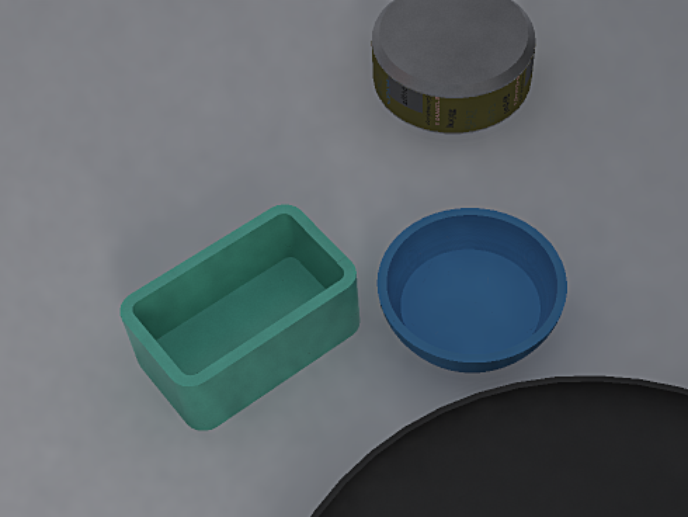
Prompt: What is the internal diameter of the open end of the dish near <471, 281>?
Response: 3.1 inches

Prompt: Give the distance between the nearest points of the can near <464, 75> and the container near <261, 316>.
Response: 3.9 inches

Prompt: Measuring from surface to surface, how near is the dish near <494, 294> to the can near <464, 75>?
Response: 2.5 inches

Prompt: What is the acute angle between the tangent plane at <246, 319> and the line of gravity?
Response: 90 degrees

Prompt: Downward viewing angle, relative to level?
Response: 53 degrees

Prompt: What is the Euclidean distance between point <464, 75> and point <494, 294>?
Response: 4.6 inches

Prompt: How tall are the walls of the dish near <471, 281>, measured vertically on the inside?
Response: 0.7 inches

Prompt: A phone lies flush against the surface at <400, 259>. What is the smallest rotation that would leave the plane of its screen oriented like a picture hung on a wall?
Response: 16 degrees

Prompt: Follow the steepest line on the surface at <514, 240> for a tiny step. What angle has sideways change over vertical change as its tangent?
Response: 18 degrees

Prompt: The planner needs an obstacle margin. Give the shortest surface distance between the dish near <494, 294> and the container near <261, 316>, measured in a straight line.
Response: 0.3 inches

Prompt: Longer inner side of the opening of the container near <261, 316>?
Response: 3.3 inches

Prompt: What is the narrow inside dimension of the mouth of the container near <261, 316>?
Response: 1.9 inches

